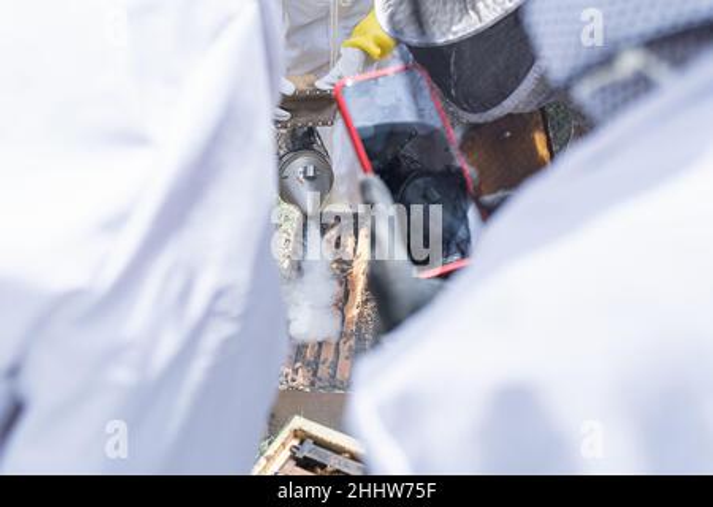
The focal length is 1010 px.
[INFO] camera range to the smartphone: 697 millimetres
[INFO] length estimate for the smartphone: 148 millimetres
[INFO] the smartphone measured width: 66 millimetres
